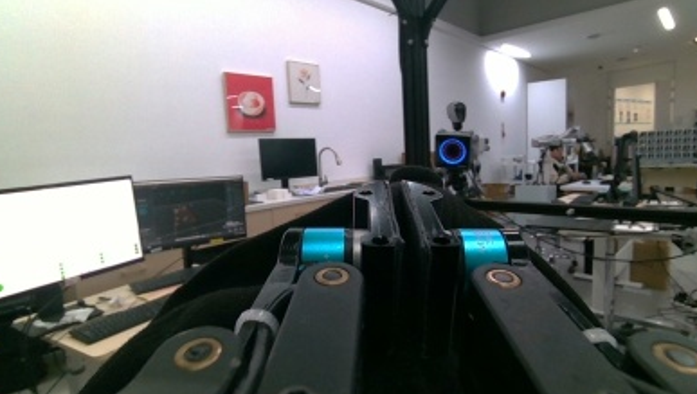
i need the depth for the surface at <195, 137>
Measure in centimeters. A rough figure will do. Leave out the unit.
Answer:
309
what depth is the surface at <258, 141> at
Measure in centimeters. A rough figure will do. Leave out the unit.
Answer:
340
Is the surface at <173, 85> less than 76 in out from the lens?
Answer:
Nope
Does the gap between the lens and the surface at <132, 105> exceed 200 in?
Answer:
Nope
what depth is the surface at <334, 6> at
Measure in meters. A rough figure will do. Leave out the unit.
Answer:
4.04
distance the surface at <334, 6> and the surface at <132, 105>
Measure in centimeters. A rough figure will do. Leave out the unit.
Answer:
229
